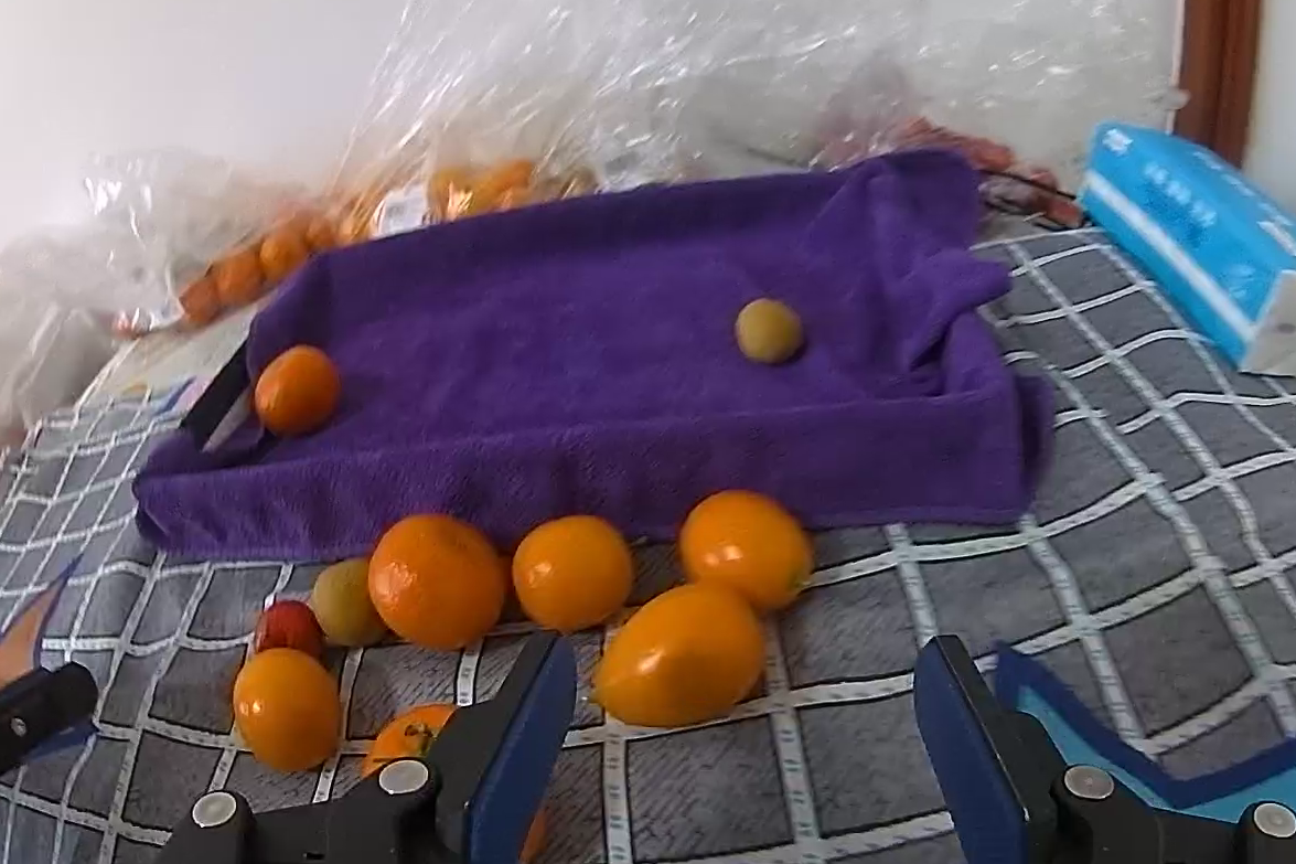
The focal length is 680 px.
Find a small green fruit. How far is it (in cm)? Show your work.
Pixel: (770, 331)
Endpoints: (735, 331), (802, 331)
Size in pixels = 802 - 735 = 67 px
Physical size ≈ 2.5 cm
Depth = focal length · physical size / size in pixels = 680 · 2.5 / 67 = 25.4 cm
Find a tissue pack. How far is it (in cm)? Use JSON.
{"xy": [1217, 252], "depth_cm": 23.1}
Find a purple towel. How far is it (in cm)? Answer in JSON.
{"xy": [566, 340], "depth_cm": 28.8}
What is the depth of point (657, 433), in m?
0.187
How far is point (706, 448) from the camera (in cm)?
18.7
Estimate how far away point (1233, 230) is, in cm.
21.9
